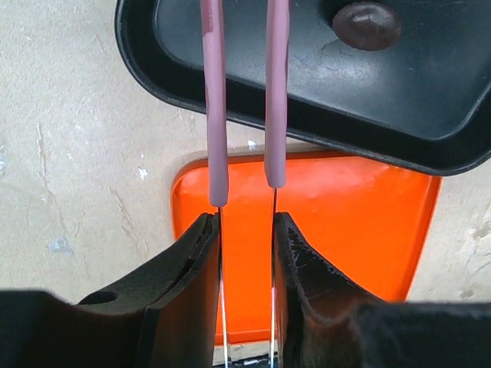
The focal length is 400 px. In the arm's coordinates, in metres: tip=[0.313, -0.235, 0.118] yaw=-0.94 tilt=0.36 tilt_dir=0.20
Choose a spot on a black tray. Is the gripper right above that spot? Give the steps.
Black tray: pixel (418, 104)
Spot straight below the gripper: (228, 112)
Offset right in the picture ≈ 0.123 m
Offset up in the picture ≈ -0.001 m
Picture right, in the arm's axes = (cos(yaw), sin(yaw)) = (cos(-0.94), sin(-0.94)) = (0.590, -0.808)
Picture up, in the arm's axes = (-sin(yaw), cos(yaw)) = (0.808, 0.590)
Move = offset right × picture right + offset up × picture up = 0.123 × (0.590, -0.808) + (-0.001) × (0.808, 0.590) = (0.072, -0.100) m
Target = tip + move = (0.313, -0.235) + (0.072, -0.100) = (0.385, -0.335) m
Distance to move = √(0.072² + (-0.100)²) = 0.123 m
Lined up (within 0.02 m)? 0.123 ≥ 0.02, so no
